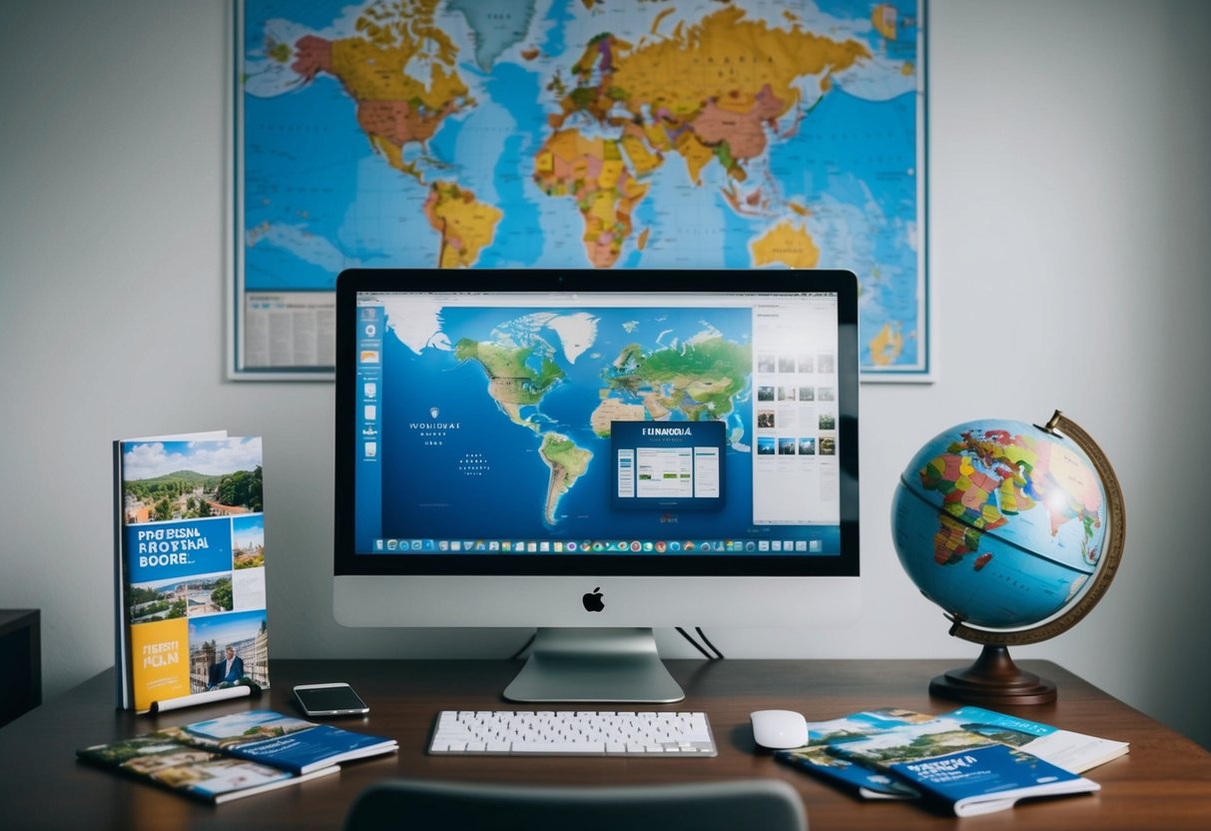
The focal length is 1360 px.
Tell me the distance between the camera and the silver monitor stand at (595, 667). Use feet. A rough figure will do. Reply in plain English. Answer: It's 5 feet away.
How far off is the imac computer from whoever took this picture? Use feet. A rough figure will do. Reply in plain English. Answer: Somewhere near 5 feet.
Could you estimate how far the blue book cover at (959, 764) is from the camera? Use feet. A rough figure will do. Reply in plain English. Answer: 4 feet.
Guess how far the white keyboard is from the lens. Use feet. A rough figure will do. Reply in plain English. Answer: Somewhere near 4 feet.
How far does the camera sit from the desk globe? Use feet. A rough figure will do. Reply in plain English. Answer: 4 feet, roughly.
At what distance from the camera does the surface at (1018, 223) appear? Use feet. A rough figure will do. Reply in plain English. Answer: Estimated at 5 feet.
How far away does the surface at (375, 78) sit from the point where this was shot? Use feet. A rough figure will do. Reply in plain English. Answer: Roughly 5 feet from the viewpoint.
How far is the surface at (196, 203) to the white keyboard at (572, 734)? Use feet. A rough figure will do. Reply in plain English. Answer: Close to 3 feet.
